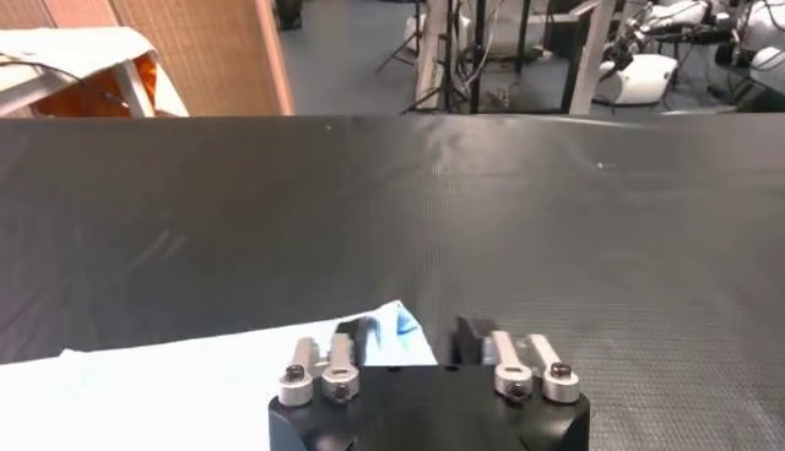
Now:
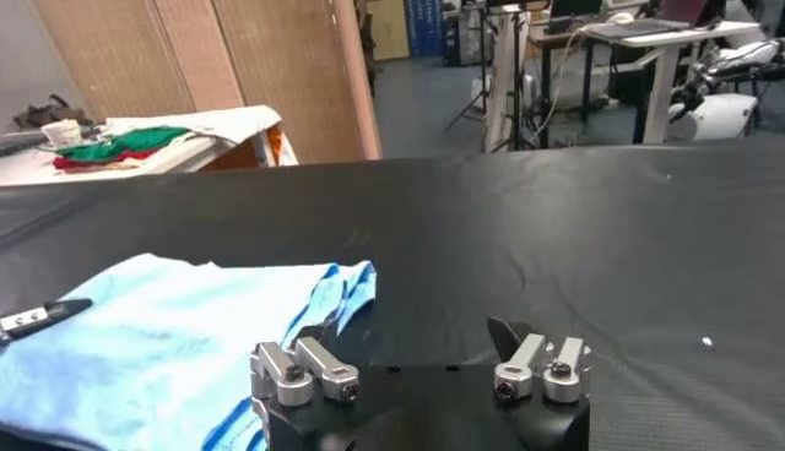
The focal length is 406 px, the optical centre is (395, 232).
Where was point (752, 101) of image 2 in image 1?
[673, 63]
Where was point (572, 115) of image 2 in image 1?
[506, 65]
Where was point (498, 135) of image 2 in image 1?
[429, 82]
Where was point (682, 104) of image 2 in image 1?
[612, 63]
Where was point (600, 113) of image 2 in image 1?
[534, 64]
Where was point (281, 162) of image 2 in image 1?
[158, 106]
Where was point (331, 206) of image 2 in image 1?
[149, 186]
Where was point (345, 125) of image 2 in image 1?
[252, 60]
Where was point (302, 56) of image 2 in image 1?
out of view
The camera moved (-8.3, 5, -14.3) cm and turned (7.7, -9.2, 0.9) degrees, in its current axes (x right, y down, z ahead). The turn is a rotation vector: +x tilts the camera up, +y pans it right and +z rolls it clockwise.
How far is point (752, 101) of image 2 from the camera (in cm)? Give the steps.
In image 1: (673, 63)
Lens distortion: small
Corrected for the turn = (673, 63) rotated by (-7.7, 9.2, -0.9) degrees = (761, 101)
Shift in x = 761 - 752 = 9 px, too small to triangulate
Depth ~ 230.5 cm
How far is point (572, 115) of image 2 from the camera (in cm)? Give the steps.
In image 1: (506, 65)
Lens distortion: small
Corrected for the turn = (506, 65) rotated by (-7.7, 9.2, -0.9) degrees = (571, 116)
Shift in x = 571 - 572 = -1 px, too small to triangulate
Depth ~ 333.0 cm
